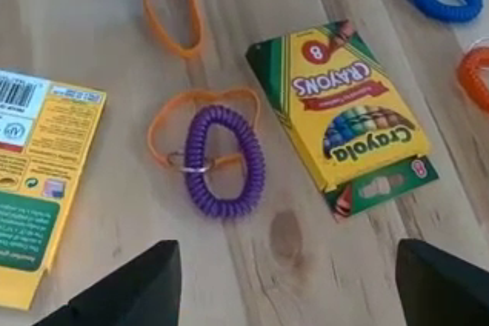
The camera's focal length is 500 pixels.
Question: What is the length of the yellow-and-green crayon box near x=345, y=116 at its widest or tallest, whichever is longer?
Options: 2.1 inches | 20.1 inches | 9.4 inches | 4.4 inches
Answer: 4.4 inches

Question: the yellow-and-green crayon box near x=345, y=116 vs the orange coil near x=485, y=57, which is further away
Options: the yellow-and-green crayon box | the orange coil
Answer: the orange coil

